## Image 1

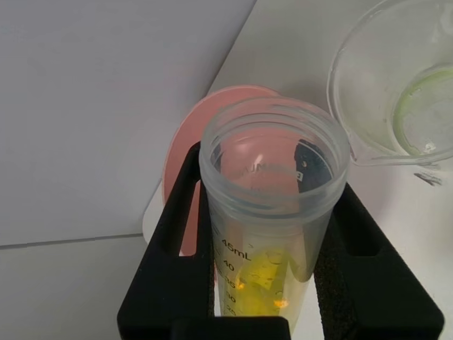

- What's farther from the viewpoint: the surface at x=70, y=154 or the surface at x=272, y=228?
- the surface at x=70, y=154
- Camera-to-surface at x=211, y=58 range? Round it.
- 36 cm
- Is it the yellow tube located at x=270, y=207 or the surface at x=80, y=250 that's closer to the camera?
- the yellow tube located at x=270, y=207
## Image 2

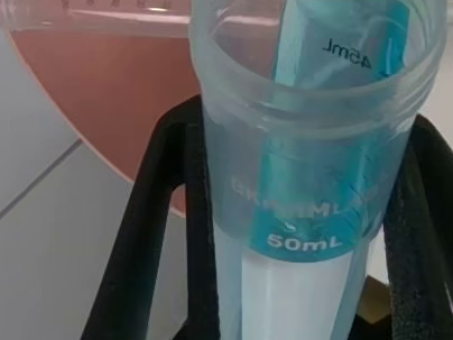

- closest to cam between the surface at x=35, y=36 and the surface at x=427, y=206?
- the surface at x=427, y=206
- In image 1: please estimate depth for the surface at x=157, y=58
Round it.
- 32 cm
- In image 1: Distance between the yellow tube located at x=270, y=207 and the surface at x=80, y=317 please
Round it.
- 51 cm
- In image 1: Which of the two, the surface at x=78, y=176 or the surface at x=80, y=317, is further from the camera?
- the surface at x=80, y=317
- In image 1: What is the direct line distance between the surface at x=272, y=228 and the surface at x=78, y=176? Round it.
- 30 cm
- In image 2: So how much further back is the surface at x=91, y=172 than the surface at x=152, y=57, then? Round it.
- 19 cm
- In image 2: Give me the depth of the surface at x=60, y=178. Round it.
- 46 cm
